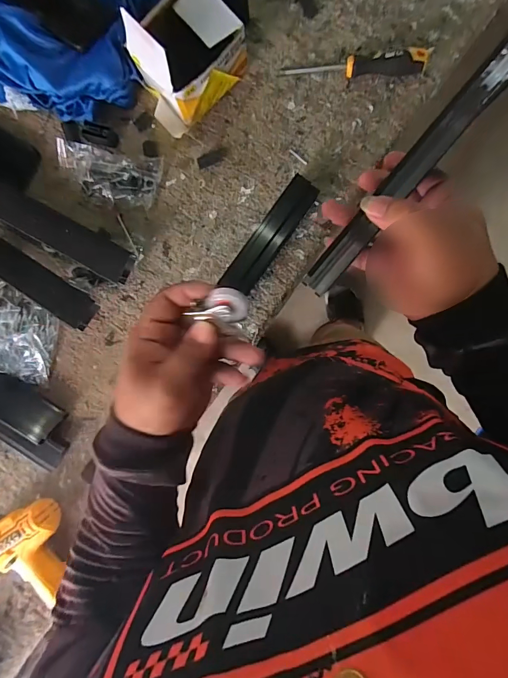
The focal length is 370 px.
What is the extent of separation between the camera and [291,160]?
1.782ft

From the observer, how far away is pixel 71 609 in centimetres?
31.6

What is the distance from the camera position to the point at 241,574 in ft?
0.701

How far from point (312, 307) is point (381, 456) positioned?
1.211 metres

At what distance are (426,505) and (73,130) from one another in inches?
25.71

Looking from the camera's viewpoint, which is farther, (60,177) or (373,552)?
(60,177)

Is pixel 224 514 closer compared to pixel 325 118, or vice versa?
pixel 224 514

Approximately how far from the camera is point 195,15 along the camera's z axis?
1.519 feet

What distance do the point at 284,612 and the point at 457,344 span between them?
0.207 meters

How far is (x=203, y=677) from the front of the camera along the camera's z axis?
17.3 cm

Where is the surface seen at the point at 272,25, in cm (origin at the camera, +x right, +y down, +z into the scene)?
(2.6, -44.7, 52.7)

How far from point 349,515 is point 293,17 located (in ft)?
2.101

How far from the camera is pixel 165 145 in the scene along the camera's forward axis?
21.68 inches

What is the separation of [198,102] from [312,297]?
3.147 ft

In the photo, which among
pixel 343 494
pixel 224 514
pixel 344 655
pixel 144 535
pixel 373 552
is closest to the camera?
pixel 344 655

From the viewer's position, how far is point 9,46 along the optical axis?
1.628 feet

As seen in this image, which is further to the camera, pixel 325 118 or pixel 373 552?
pixel 325 118

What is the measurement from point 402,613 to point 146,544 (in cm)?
24.8

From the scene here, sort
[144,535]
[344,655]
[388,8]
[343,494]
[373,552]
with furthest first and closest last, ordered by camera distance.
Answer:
1. [388,8]
2. [144,535]
3. [343,494]
4. [373,552]
5. [344,655]

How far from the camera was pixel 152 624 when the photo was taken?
0.208 m

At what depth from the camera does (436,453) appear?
21.9 centimetres

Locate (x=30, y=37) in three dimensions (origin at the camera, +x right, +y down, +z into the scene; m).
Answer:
(-0.291, -0.393, 0.483)

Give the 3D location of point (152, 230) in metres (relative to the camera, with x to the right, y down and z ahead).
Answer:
(-0.154, -0.164, 0.561)
